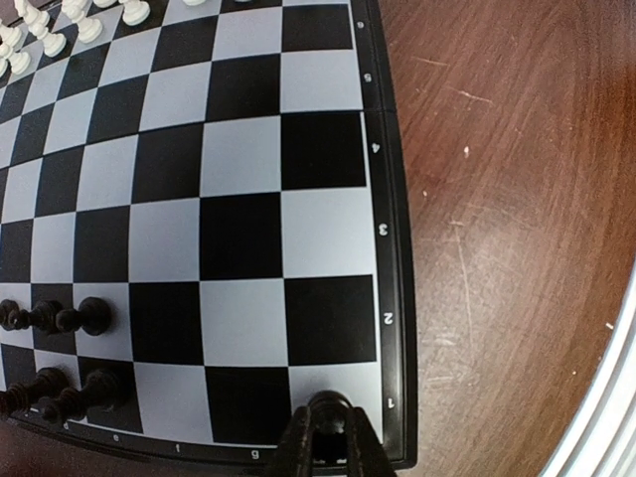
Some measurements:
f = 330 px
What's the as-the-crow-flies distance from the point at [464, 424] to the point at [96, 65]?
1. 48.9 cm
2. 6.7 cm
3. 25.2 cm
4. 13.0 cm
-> 3
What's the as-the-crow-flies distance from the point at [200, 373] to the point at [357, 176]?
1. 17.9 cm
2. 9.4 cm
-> 2
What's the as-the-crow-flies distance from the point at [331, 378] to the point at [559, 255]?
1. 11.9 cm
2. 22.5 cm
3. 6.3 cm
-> 1
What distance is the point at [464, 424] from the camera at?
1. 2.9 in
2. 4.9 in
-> 2
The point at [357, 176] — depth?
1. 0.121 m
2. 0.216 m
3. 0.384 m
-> 1
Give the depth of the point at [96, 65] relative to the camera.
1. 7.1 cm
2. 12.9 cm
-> 2
